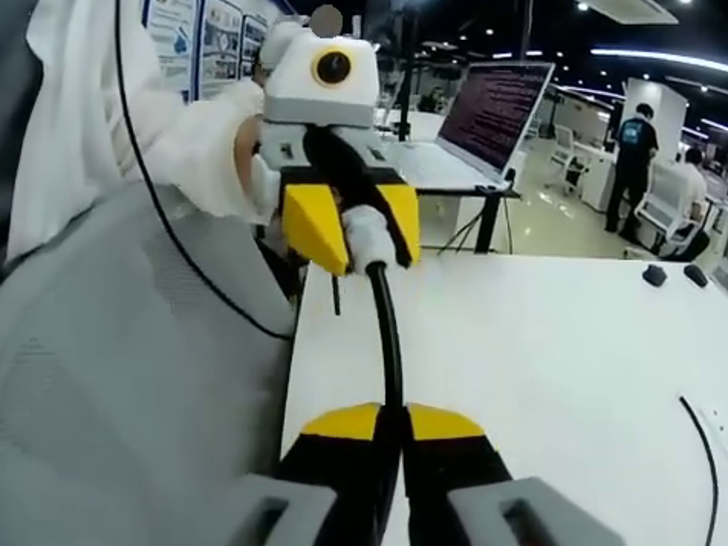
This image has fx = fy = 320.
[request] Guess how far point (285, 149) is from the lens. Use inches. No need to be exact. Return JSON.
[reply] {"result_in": 7}
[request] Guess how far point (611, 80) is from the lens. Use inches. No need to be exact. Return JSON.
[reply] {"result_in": 152}
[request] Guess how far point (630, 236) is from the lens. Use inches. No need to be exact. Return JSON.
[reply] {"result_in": 99}
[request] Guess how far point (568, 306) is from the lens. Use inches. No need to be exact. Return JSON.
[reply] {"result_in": 19}
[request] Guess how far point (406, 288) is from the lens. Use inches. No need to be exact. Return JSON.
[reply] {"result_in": 20}
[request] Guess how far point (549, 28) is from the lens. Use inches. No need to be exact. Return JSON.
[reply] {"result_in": 128}
